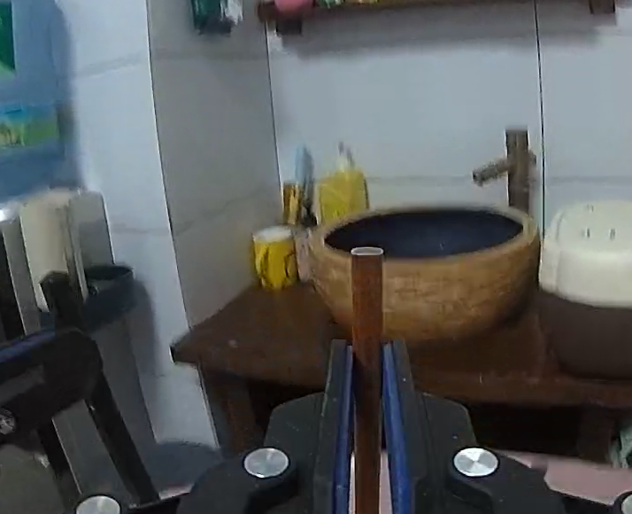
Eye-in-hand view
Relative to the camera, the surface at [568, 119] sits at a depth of 96.9 cm.
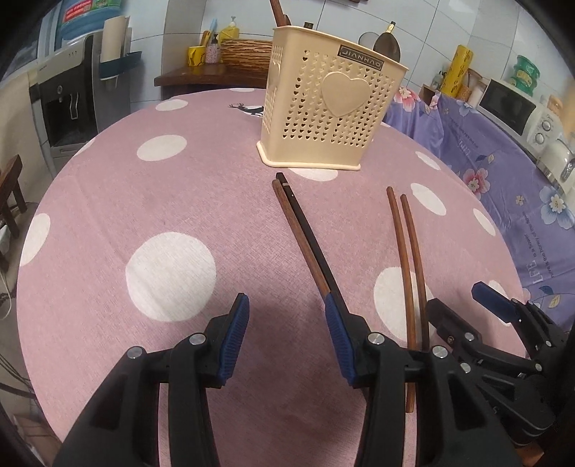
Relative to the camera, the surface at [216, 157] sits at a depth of 23.1 cm.
